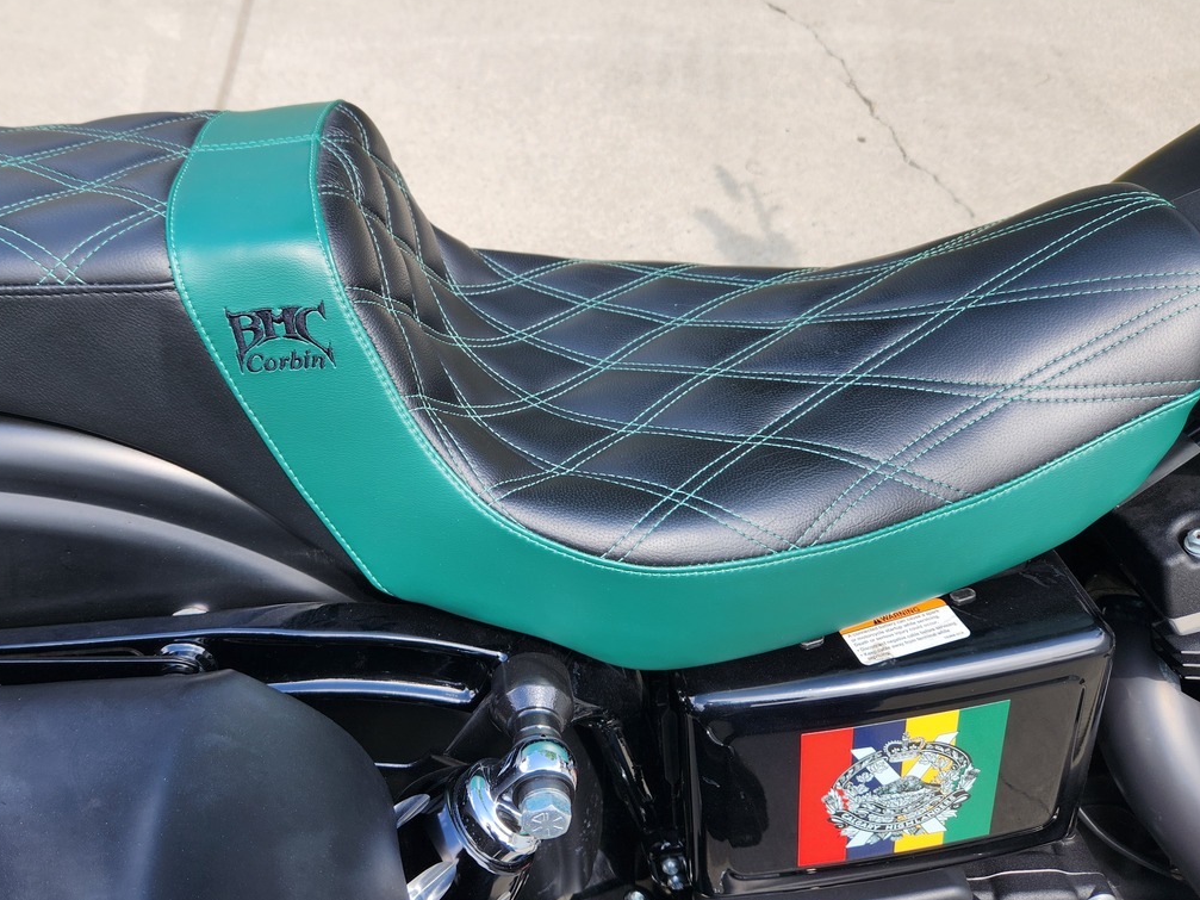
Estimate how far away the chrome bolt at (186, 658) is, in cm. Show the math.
Edges: (158, 655), (212, 655)
Actual size ≈ 2.4 cm
Apparent size = 212 − 158 = 54 px
Focal length ≈ 1050 px
Depth = focal length × actual size ÷ apparent size = 1050 × 2.4 ÷ 54 = 46.7 cm
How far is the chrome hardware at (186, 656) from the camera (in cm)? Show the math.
Edges: (157, 655), (214, 659)
Actual size ≈ 2.5 cm
Apparent size = √((214 − 157)² + (659 − 655)²) = 57 px
Depth = focal length × actual size ÷ apparent size = 1050 × 2.5 ÷ 57 = 46.1 cm
